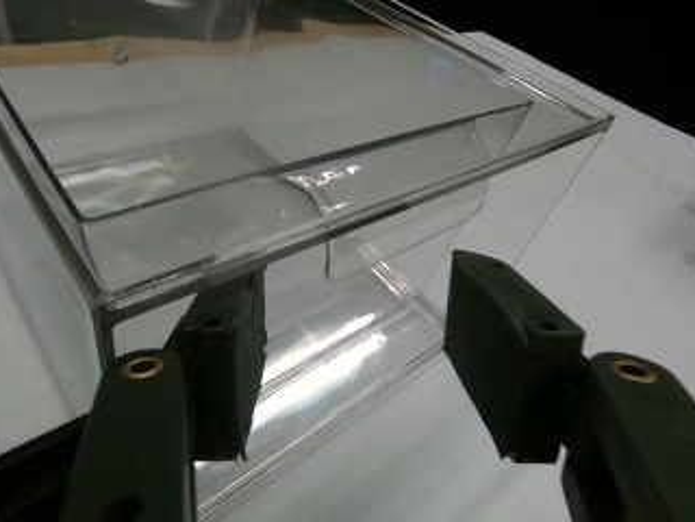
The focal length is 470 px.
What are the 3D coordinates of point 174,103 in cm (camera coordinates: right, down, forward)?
(-10.1, -9.2, 26.7)

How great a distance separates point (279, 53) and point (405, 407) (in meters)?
0.193

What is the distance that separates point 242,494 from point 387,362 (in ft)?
0.264

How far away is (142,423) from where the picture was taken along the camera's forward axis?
56mm

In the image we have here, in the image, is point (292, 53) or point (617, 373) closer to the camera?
point (617, 373)

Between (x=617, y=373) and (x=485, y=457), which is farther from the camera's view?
(x=485, y=457)

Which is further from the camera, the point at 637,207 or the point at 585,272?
the point at 637,207

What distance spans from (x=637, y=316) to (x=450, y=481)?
0.540 ft

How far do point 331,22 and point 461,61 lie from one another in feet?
0.252

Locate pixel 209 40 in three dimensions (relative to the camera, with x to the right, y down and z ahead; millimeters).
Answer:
(-78, -124, 259)

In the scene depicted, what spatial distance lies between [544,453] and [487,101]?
129 mm

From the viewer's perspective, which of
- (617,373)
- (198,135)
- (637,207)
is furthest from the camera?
(637,207)

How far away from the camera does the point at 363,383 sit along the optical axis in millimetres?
192

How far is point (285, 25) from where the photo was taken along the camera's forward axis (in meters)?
0.245

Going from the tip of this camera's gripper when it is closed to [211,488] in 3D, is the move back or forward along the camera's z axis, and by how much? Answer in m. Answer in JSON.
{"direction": "forward", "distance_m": 0.034}

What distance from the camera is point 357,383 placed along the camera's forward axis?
0.191 m

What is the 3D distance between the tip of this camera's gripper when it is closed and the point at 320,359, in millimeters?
88

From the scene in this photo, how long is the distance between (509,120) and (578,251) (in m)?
0.183

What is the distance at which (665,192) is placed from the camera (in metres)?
0.399

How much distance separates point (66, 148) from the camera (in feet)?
0.774

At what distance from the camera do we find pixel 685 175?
17.06 inches

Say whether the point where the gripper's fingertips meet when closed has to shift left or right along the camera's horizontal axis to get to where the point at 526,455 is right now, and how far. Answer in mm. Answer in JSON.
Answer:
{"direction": "right", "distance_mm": 28}

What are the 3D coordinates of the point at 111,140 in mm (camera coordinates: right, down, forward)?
(-130, -67, 250)

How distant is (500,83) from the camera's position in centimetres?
16.7

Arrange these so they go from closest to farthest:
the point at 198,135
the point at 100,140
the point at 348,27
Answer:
the point at 348,27 → the point at 100,140 → the point at 198,135

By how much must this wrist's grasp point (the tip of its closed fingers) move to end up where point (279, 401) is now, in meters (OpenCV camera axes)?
(-0.027, 0.045, 0.062)

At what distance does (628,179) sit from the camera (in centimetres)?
40.0
